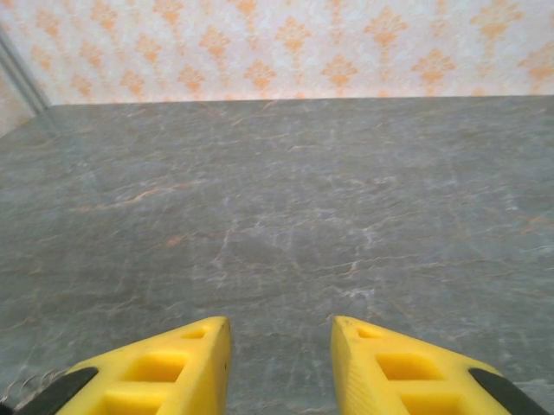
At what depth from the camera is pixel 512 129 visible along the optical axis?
426 mm

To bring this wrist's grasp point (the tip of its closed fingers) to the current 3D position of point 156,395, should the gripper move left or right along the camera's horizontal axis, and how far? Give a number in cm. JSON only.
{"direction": "left", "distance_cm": 2.2}

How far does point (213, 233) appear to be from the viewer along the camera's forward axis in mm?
373

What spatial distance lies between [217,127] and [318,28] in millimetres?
223

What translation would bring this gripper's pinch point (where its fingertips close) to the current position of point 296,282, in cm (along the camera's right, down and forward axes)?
(1.4, 3.5, 21.4)

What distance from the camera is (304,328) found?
10.75 inches

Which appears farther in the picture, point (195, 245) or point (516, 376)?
point (195, 245)

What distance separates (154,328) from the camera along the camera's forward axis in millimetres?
296

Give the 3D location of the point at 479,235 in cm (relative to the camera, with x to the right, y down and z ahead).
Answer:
(18.5, 2.9, 31.3)

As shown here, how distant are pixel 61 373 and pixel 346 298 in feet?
0.806

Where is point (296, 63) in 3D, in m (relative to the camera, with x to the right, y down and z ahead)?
(0.027, -0.238, 0.569)

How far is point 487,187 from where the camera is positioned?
1.172ft

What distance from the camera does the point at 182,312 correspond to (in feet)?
0.993

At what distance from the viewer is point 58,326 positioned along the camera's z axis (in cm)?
31.4

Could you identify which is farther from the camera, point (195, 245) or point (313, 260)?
point (195, 245)

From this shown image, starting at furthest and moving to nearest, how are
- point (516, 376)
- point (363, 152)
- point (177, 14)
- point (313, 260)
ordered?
point (177, 14) → point (363, 152) → point (313, 260) → point (516, 376)

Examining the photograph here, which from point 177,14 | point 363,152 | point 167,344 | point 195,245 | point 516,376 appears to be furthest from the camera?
point 177,14

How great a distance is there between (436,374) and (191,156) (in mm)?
482

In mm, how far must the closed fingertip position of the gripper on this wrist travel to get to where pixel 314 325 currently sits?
193

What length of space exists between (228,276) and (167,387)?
271 millimetres

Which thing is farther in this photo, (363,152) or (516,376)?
(363,152)

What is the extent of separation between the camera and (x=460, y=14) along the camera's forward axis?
0.460m

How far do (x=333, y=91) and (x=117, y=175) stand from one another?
0.376m

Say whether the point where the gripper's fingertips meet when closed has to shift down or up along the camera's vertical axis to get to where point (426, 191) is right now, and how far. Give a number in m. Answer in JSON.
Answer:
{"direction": "up", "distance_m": 0.050}

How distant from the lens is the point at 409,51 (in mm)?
509

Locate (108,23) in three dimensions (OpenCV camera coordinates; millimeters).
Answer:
(-320, -337, 623)

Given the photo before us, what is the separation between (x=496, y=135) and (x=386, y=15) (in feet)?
0.757
